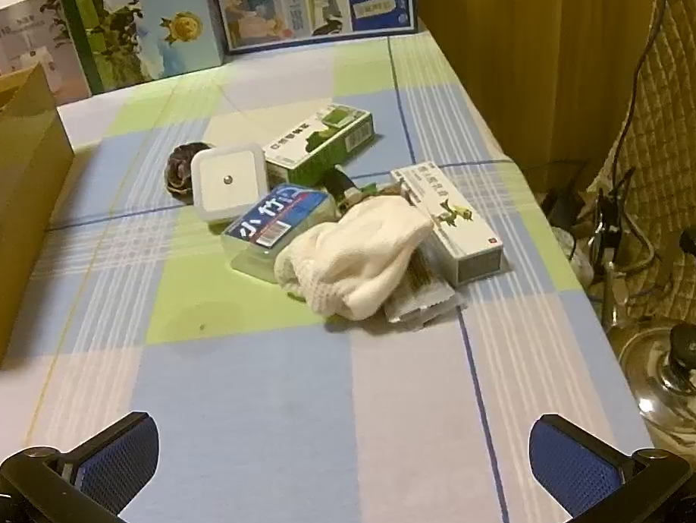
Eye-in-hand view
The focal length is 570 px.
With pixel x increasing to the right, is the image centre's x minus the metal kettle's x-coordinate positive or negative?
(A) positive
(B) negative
(B)

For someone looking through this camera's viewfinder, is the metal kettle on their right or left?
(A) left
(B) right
(B)

